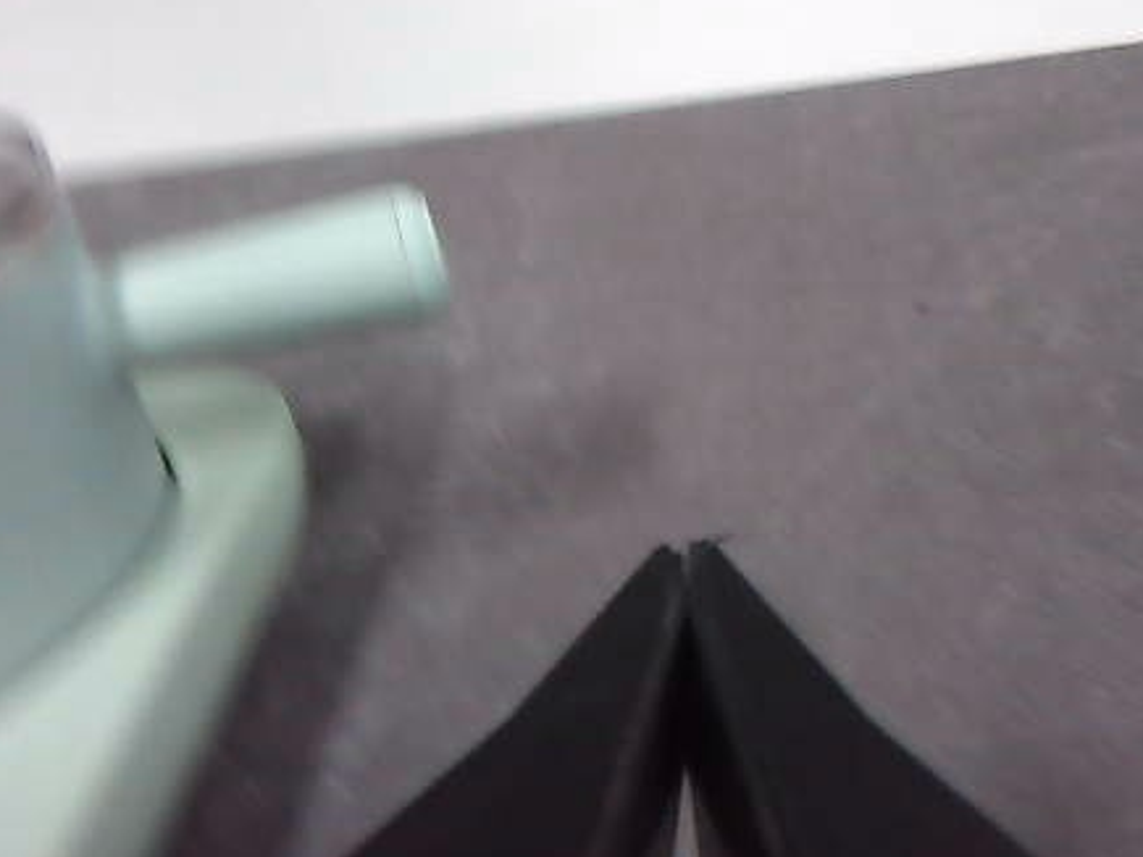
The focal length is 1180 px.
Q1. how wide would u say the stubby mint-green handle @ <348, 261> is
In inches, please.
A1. 1.3 inches.

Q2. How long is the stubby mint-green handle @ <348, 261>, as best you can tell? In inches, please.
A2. 3.0 inches.

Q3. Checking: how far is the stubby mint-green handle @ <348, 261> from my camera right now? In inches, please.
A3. 11.4 inches.

